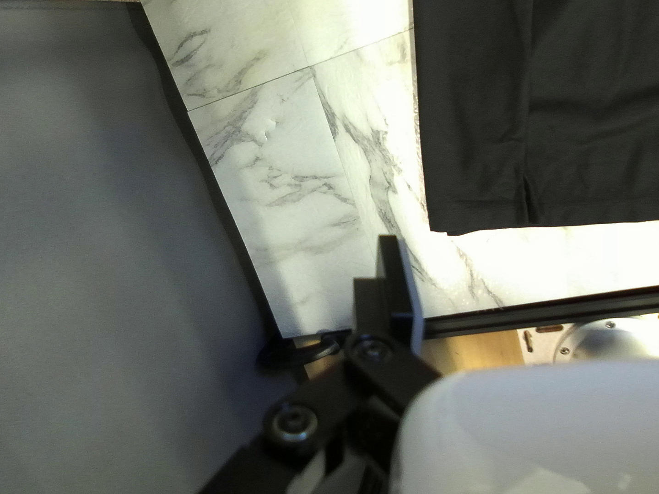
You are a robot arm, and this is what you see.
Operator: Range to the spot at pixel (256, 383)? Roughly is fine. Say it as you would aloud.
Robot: sixty-five centimetres
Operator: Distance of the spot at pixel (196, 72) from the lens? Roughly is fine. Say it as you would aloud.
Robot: fifty-five centimetres
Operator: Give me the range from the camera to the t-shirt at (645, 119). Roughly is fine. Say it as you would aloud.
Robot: forty-four centimetres
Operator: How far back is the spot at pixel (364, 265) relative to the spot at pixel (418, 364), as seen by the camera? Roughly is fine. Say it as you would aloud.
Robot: forty-nine centimetres
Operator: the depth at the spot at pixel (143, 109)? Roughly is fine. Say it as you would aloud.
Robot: fifty-five centimetres
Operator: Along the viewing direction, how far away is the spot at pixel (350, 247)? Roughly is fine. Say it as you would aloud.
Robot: fifty-eight centimetres
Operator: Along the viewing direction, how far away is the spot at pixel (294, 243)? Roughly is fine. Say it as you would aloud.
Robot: sixty centimetres
